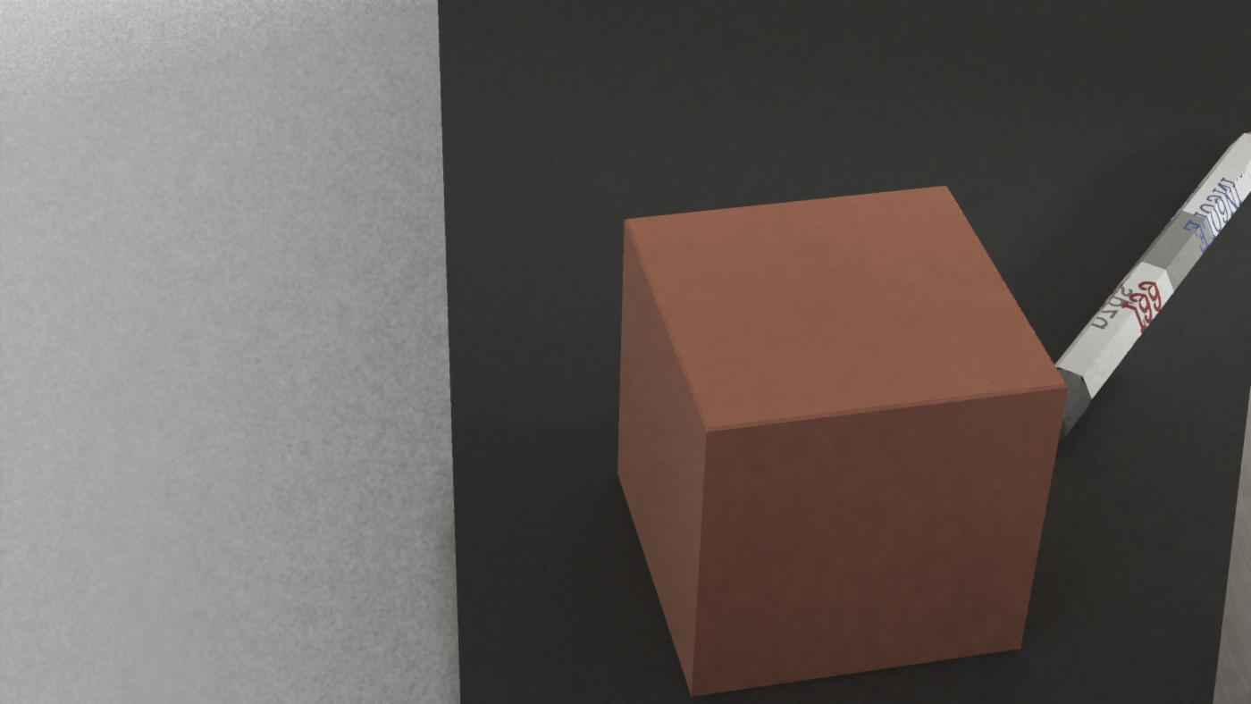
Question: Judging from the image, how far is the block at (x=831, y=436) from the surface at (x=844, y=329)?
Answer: It comes to 2.0 cm.

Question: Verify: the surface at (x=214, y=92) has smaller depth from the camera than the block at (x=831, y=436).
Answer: Yes

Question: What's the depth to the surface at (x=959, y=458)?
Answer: 32.2 cm from the camera.

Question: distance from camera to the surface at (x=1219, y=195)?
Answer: That's 44.0 cm.

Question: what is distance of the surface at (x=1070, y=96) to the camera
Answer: About 48.6 cm from the camera.

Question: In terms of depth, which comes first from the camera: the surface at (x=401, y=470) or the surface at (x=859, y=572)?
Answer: The surface at (x=401, y=470), by the look of it.

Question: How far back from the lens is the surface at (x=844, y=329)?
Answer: It's 32.7 cm away.

